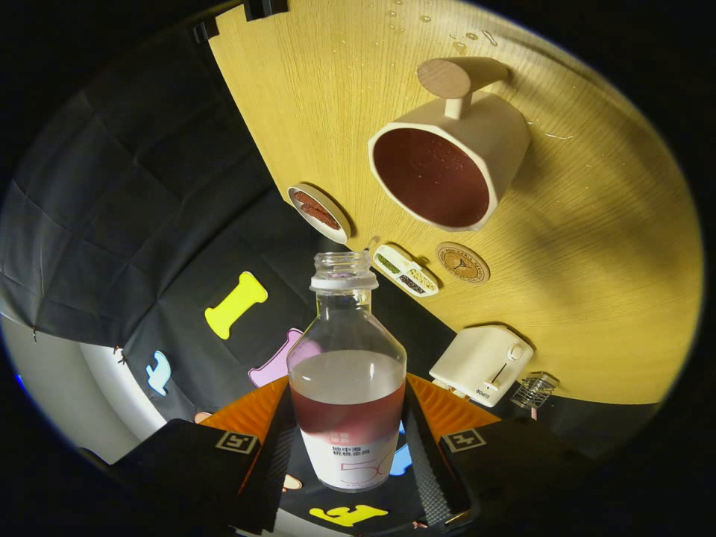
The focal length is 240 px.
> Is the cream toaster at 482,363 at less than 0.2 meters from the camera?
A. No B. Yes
A.
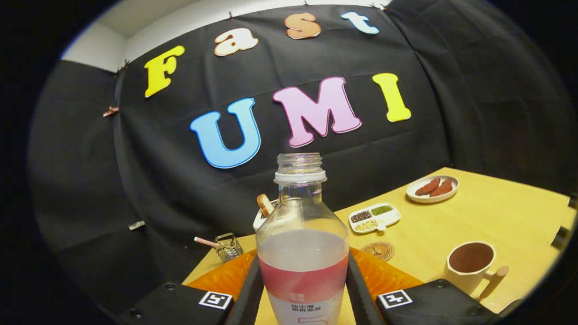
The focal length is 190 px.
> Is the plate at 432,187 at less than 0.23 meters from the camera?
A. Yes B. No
B.
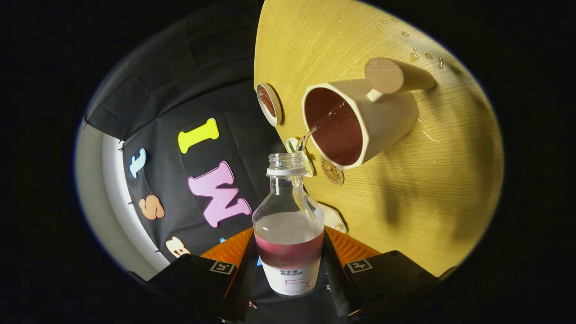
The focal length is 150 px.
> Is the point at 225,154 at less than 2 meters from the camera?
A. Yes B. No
A.
